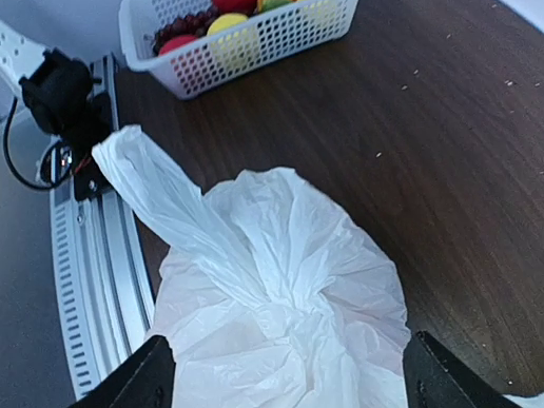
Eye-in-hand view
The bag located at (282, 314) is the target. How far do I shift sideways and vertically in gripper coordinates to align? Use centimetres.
Left: 0.3 centimetres / down: 5.5 centimetres.
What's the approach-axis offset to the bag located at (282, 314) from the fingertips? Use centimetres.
6.8 centimetres.
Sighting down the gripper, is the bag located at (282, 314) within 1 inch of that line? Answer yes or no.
No.
